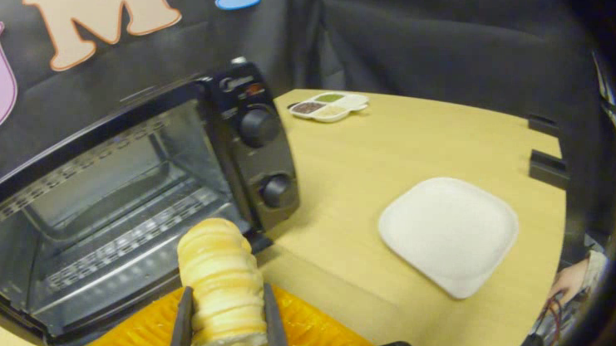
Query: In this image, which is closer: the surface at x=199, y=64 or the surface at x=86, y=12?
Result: the surface at x=86, y=12
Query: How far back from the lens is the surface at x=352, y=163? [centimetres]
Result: 39.3 centimeters
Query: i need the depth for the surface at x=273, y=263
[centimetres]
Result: 24.6 centimeters
